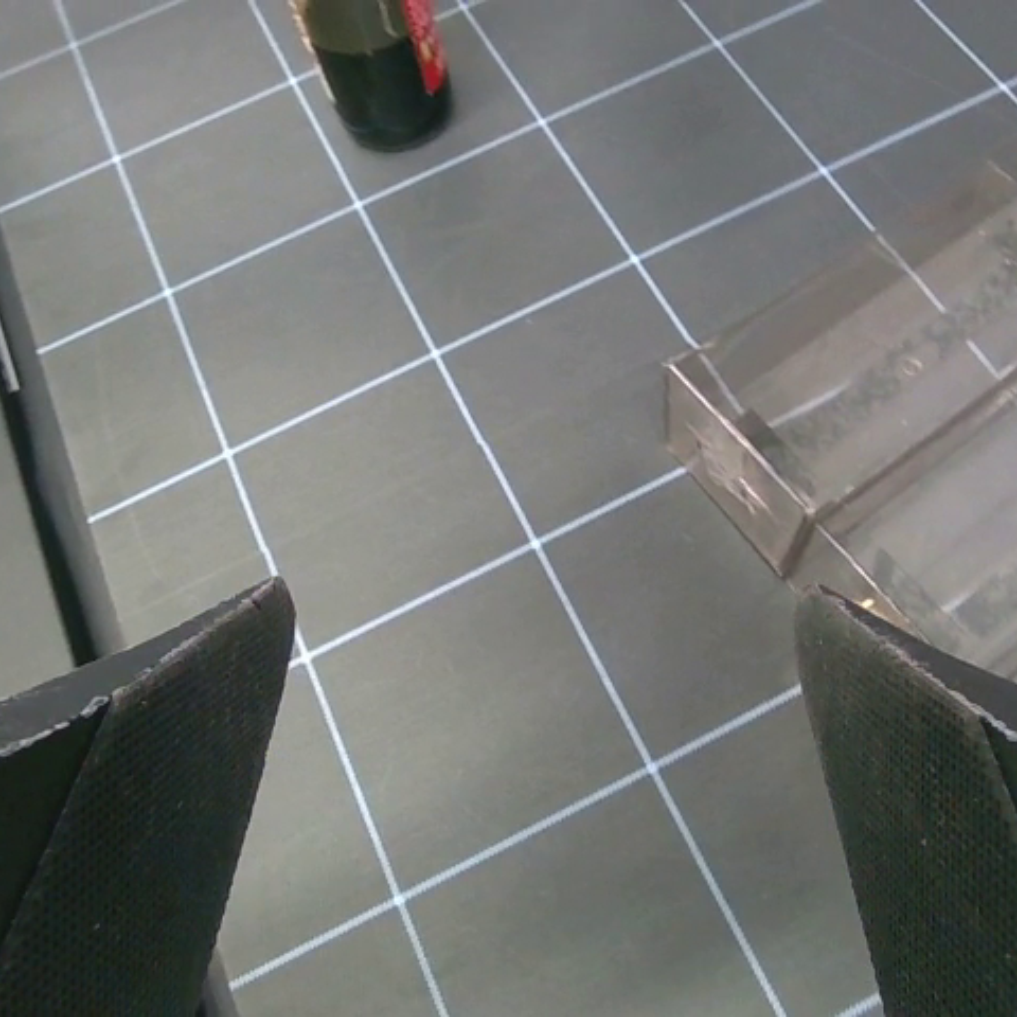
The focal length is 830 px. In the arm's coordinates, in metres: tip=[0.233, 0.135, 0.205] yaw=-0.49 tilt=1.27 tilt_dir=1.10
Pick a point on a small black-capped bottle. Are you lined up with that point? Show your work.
Small black-capped bottle: at (376, 47)
Where the gripper would land if lowered straight down: (581, 744)
Error right in the image ≈ -0.092 m
Error up in the image ≈ 0.309 m
Image right, in the arm's axes = (cos(yaw), sin(yaw)) = (cos(-0.49), sin(-0.49)) = (0.882, -0.471)
Image up, in the arm's axes = (-sin(yaw), cos(yaw)) = (0.471, 0.882)
Move = error right × image right + error up × image up = -0.092 × (0.882, -0.471) + 0.309 × (0.471, 0.882) = (0.064, 0.316) m
New position = tip + move = (0.233, 0.135) + (0.064, 0.316) = (0.297, 0.451) m
Distance to move = √(0.064² + 0.316²) = 0.322 m
Lined up (within 0.02 m)? 0.322 ≥ 0.02, so no
